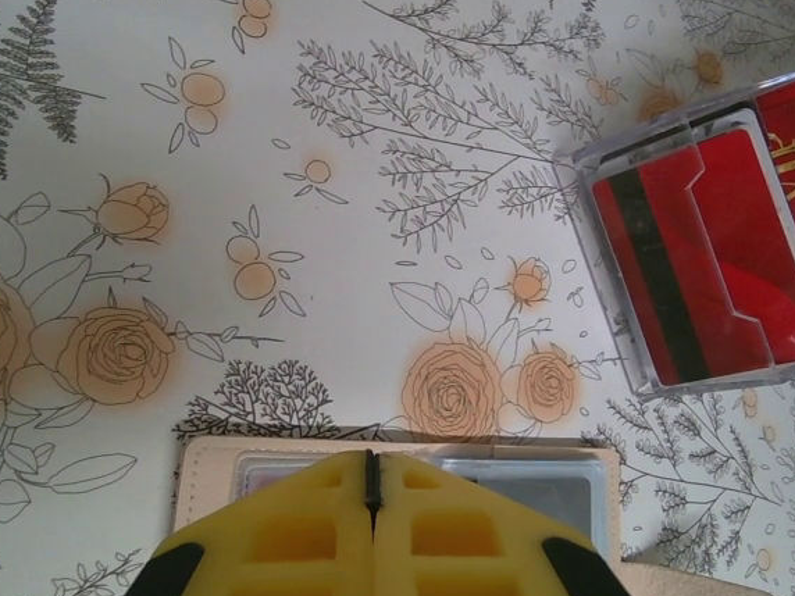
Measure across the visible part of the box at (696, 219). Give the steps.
Actual span ≈ 10.5 cm
Opposite edges: (684, 109), (715, 387)
Apparent span = √((715 − 684)² + (387 − 109)²) = 280 px
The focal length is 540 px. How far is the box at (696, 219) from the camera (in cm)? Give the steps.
Distance from the camera = focal length × actual span / apparent span = 540 × 10.5 / 280 = 20.2 cm
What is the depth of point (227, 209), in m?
0.163
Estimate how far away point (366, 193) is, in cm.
18.3
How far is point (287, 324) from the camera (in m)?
0.165
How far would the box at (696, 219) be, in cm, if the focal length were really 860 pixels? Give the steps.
Distance from the camera = focal length × actual span / apparent span = 860 × 10.5 / 280 = 32.2 cm
